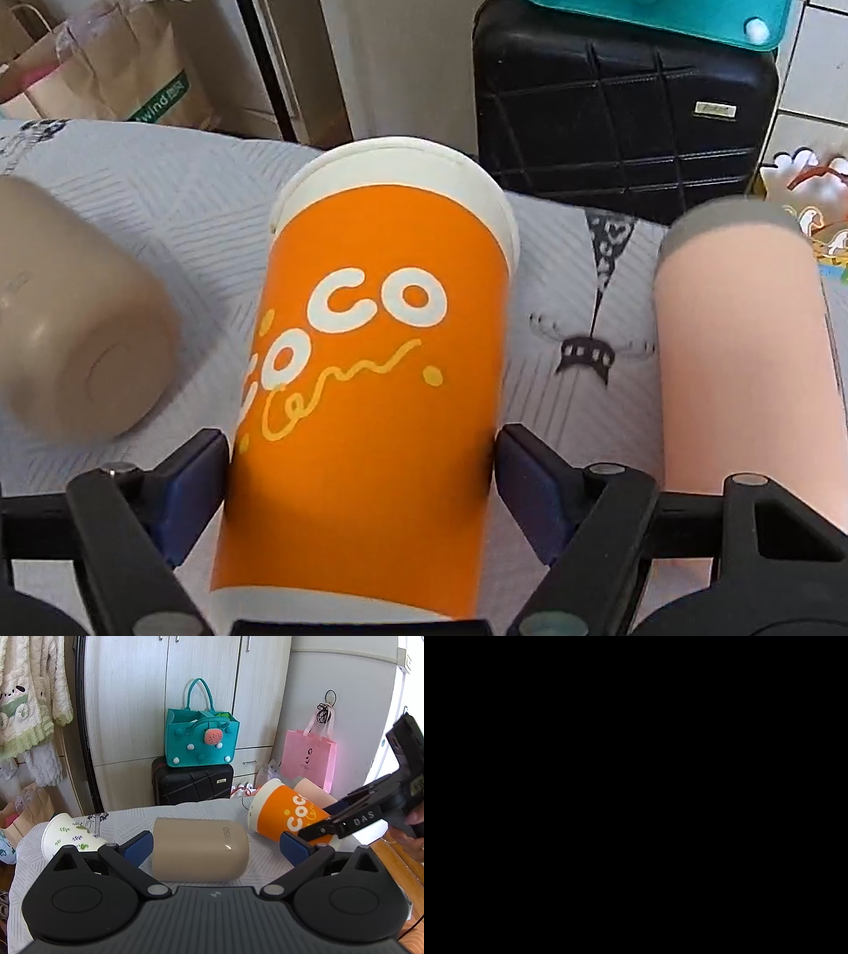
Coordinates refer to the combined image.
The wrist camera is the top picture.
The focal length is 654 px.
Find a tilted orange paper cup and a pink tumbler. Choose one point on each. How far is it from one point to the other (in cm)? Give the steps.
Tilted orange paper cup: pixel (368, 410), depth ≈ 12.4 cm
Pink tumbler: pixel (750, 349), depth ≈ 16.0 cm
Difference across the image ≈ 10.9 cm
Depth difference = 16.0 - 12.4 = 3.6 cm
Distance = √(difference across the image² + depth difference²) = √(10.9² + 3.6²) = 11.5 cm
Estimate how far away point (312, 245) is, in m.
0.152
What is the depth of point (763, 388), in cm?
15.2
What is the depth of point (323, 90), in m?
1.282
